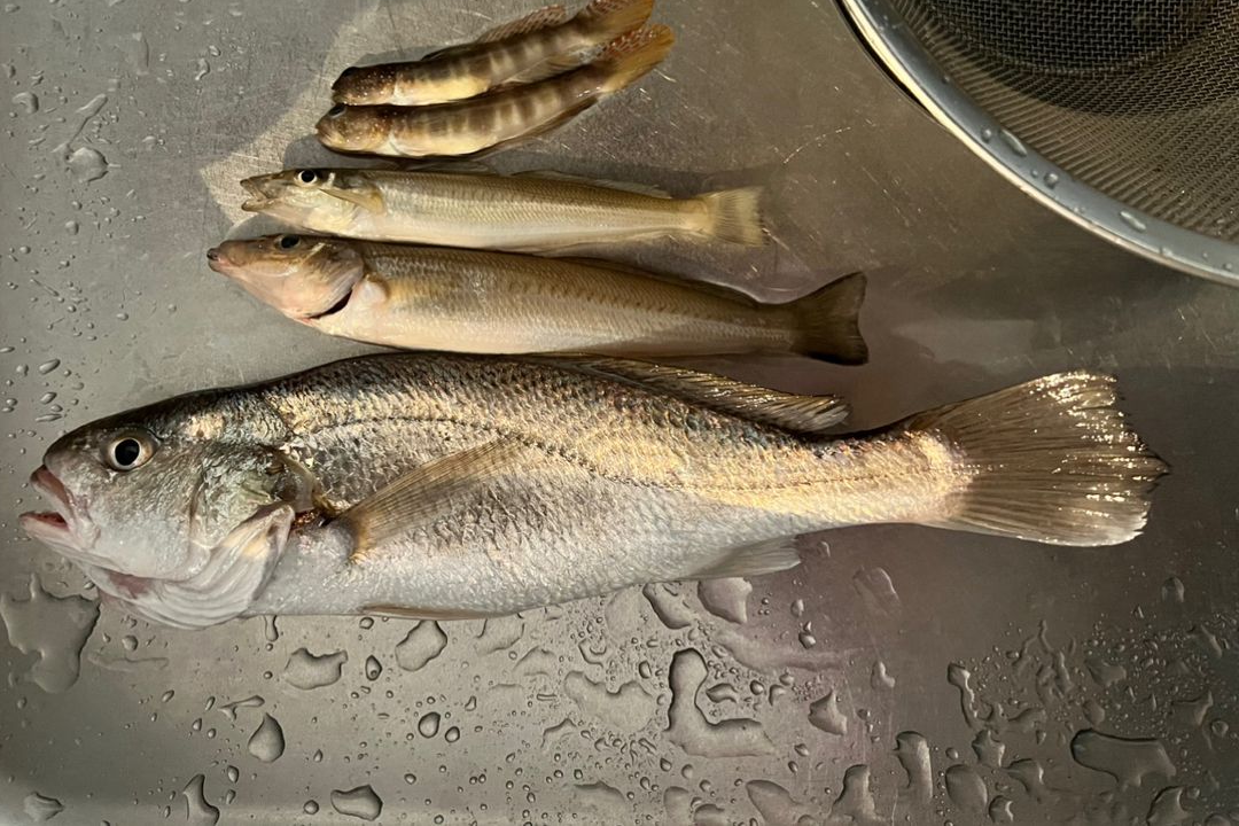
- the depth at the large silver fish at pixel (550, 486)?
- Approx. 11.1 inches.
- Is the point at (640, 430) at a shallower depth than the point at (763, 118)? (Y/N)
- Y.
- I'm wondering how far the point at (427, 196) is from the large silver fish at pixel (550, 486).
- Approx. 3.4 inches.
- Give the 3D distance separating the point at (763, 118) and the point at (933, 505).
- Approx. 5.0 inches.
